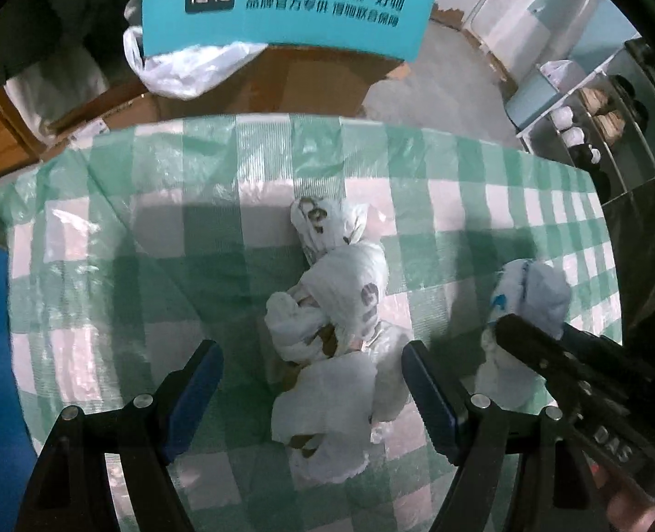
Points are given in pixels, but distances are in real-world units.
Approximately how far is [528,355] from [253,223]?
0.504ft

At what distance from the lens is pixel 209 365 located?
9.3 cm

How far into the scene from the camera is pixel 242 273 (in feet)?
0.439

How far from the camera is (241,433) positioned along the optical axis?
0.117m

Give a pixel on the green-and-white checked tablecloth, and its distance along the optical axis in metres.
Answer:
[138,252], 0.115 metres

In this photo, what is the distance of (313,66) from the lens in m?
0.305

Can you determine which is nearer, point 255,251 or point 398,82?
point 255,251

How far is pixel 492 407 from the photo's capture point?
68 millimetres

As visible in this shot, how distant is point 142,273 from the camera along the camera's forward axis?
11.5cm

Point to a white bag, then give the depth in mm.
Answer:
[184, 68], 217 mm

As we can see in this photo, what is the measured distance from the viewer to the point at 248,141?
0.137 metres

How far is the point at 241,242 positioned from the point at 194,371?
2.81 inches

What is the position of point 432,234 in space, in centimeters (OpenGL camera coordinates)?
(6.8, 2.0, -17.3)

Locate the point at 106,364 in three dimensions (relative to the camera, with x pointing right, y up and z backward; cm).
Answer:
(-10.4, -4.7, -9.7)

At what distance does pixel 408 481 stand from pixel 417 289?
12.9 cm

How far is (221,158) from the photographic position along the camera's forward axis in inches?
5.24

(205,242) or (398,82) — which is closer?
(205,242)

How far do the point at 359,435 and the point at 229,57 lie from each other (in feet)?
1.120

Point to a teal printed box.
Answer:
(285, 4)

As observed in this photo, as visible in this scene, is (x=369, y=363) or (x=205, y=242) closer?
(x=369, y=363)
